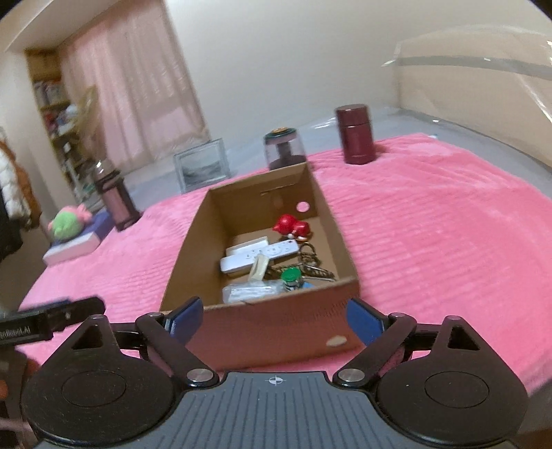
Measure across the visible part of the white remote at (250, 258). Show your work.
True size ~ 15.0 cm
Edges: (220, 267), (298, 246)
Size in pixels = sqrt((298 - 220)**2 + (267 - 246)**2) = 81 px
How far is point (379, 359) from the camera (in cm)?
6.1
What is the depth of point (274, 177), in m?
0.51
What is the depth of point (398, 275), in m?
0.37
